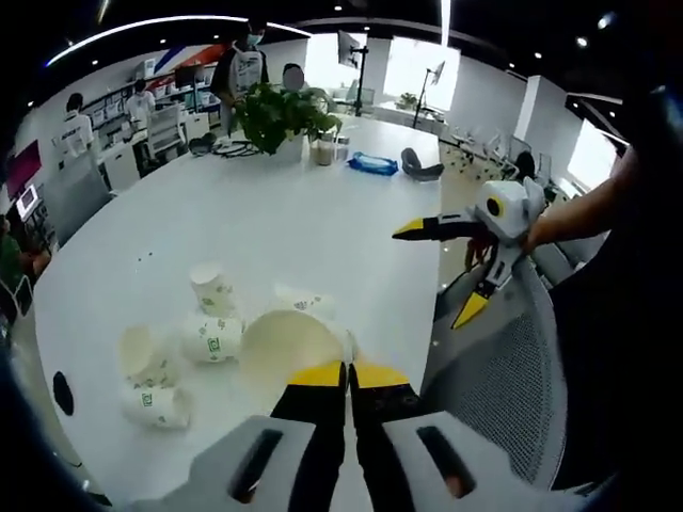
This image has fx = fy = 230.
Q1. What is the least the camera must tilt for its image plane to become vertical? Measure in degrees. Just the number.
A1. 44

